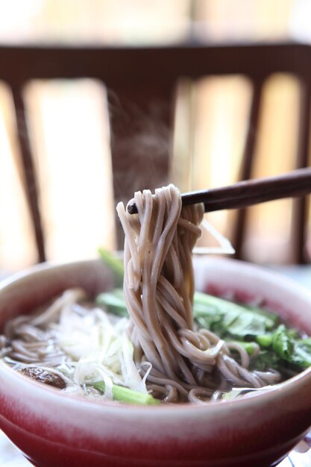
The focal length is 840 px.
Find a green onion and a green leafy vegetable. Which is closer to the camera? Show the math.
Green onion: at (127, 395), depth ≈ 48.6 cm
Green leafy vegetable: at (230, 318), depth ≈ 59.0 cm
Comparison: 48.6 < 59.0
Closer: green onion
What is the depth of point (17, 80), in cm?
86.6
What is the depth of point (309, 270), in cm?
80.9
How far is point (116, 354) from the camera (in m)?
0.538
